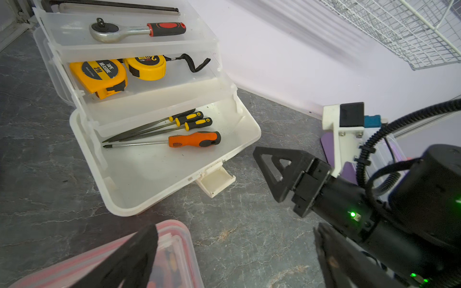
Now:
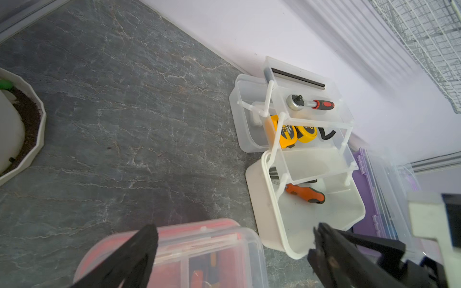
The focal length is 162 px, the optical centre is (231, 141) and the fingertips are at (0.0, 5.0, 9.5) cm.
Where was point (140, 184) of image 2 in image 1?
[102, 210]
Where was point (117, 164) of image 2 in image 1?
[76, 195]
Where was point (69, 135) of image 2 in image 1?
[20, 178]
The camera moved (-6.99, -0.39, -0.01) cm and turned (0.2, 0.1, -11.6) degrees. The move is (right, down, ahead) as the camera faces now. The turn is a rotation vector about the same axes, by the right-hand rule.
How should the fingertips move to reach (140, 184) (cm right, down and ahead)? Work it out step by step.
In image 1: (102, 210)
Lens distortion: small
Without the rotation = (102, 210) rotated by (-0.2, -0.1, 11.6) degrees = (90, 183)
Shift in x = 90 - 140 = -50 px
Pixels from centre = 90 - 231 = -141 px
Depth = (focal length · move right - pixels from centre · move ahead) / shift = (162 · (-6.99) - (-141) · (-0.01)) / (-50) = (-1132.38 - 1.41) / (-50) = -1133.79 / (-50) = 22.7 cm
Right of the camera ≈ -13.0 cm
Down from the camera ≈ 5.6 cm
Offset = (right, down, depth) - fingertips = (-13.0, 5.6, 22.7) - (0.0, 5.0, 9.5) = (-13.0, 0.6, 13.2) cm
Is that point where the fingertips would close? no
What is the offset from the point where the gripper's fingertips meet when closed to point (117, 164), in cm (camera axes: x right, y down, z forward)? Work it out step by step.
In image 1: (76, 195)
Lens distortion: small
Without the rotation = (76, 195) rotated by (-0.2, -0.1, 11.6) degrees = (68, 163)
Shift in x = 68 - 117 = -49 px
Pixels from centre = 68 - 231 = -163 px
Depth = (focal length · move right - pixels from centre · move ahead) / shift = (162 · (-6.99) - (-163) · (-0.01)) / (-49) = (-1132.38 - 1.63) / (-49) = -1134.01 / (-49) = 23.1 cm
Right of the camera ≈ -16.4 cm
Down from the camera ≈ 3.0 cm
Offset = (right, down, depth) - fingertips = (-16.4, 3.0, 23.1) - (0.0, 5.0, 9.5) = (-16.4, -2.0, 13.6) cm
Is that point where the fingertips would close? no
